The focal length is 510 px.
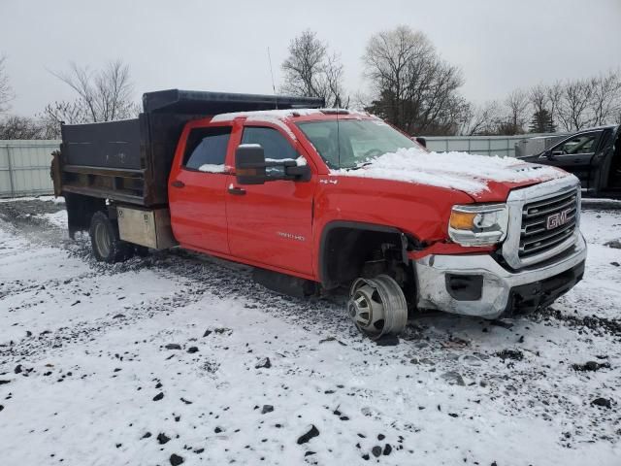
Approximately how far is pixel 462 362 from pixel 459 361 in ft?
0.08

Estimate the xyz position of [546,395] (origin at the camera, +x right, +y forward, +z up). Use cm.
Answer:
(149, 319, -102)

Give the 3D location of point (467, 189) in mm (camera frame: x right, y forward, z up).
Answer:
(1061, 3428, 292)

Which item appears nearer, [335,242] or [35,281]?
[335,242]

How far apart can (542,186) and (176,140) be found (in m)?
4.19

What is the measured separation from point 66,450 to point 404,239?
8.27 feet

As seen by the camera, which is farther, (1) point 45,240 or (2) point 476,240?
(1) point 45,240

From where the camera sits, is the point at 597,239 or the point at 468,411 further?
the point at 597,239

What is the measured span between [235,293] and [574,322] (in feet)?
10.8

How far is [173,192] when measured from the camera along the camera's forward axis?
5867 mm

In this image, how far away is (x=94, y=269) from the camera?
6879 millimetres

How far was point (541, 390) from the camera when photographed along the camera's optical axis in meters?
3.25

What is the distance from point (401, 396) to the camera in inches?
128

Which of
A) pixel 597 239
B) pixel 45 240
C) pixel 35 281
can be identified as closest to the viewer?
pixel 35 281

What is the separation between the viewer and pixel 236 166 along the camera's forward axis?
408 centimetres

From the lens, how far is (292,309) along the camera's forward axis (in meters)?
4.95

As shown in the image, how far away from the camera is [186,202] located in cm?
566

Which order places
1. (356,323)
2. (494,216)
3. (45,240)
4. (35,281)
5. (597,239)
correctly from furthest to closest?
(45,240) > (597,239) > (35,281) > (356,323) > (494,216)

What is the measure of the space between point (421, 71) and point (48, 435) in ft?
174

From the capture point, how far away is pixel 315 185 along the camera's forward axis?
13.8 ft

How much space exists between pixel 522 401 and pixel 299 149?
2611mm

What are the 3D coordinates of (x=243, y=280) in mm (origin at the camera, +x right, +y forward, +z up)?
(-799, 6000, -558)

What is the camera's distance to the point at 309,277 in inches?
173
